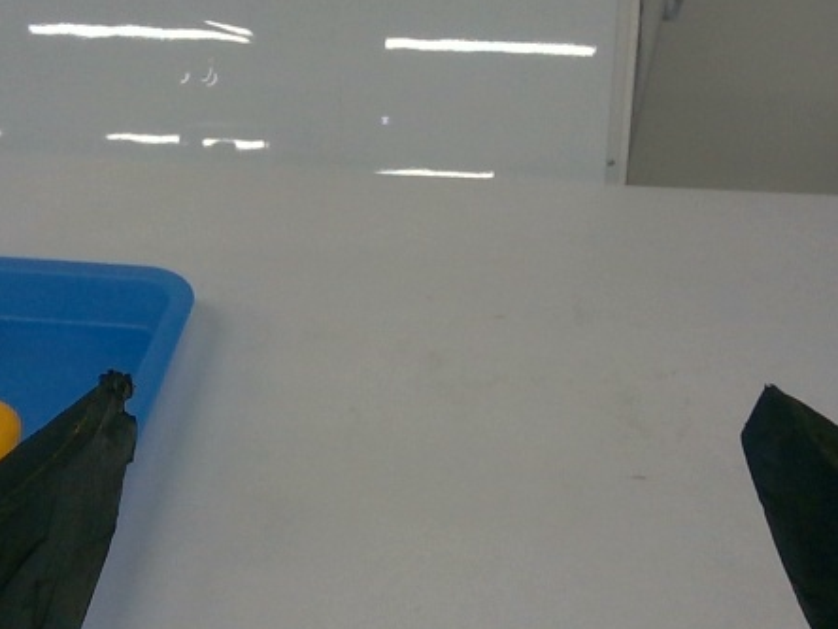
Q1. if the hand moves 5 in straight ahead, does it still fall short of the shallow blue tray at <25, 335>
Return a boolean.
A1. true

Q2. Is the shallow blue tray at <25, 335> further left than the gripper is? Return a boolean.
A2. true

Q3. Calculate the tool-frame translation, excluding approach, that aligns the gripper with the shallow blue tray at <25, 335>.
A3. left: 8.3 in; down: 7.5 in

